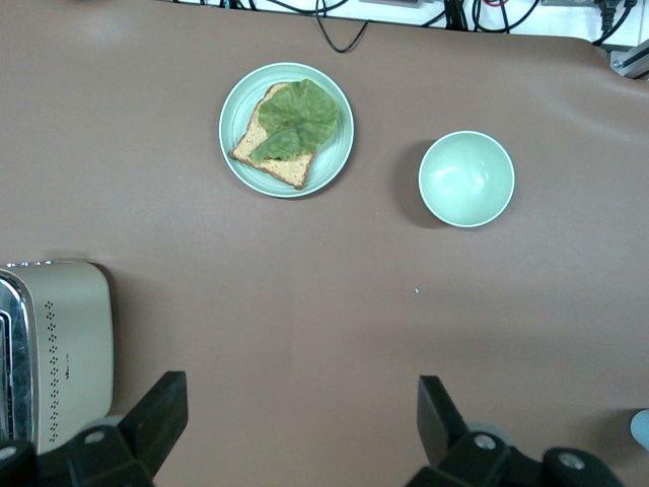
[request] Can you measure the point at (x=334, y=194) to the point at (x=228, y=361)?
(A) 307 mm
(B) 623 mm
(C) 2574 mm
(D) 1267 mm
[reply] A
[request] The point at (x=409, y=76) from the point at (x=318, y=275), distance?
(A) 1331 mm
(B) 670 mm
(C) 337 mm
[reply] C
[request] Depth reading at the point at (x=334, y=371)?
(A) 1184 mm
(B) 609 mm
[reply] B
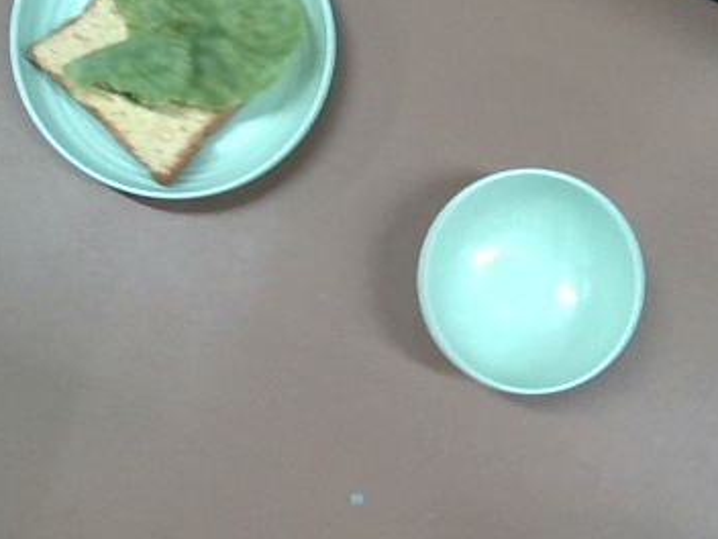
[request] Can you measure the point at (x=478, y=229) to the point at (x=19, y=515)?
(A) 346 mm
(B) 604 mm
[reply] A
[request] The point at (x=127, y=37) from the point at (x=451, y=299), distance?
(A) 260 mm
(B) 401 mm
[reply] A
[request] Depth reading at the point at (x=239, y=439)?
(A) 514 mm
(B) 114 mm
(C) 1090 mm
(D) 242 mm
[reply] A
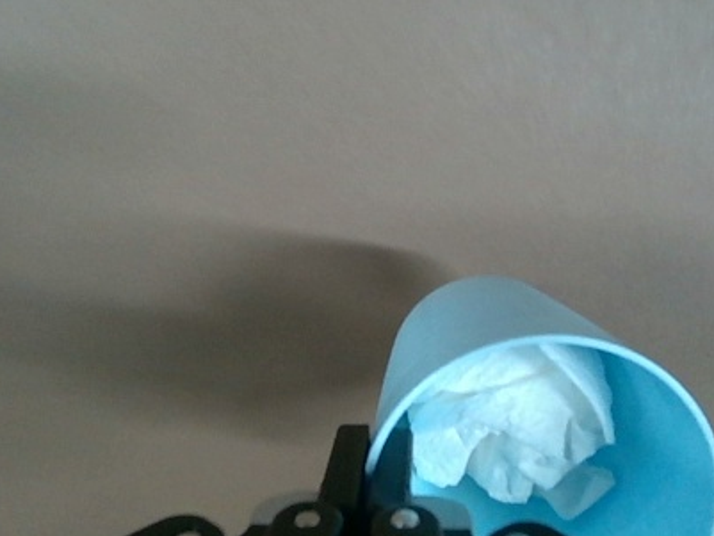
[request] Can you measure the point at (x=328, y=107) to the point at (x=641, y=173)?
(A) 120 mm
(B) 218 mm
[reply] A
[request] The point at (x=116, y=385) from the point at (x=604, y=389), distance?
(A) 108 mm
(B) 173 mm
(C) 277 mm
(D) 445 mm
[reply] B
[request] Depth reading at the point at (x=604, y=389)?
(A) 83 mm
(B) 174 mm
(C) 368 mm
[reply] B
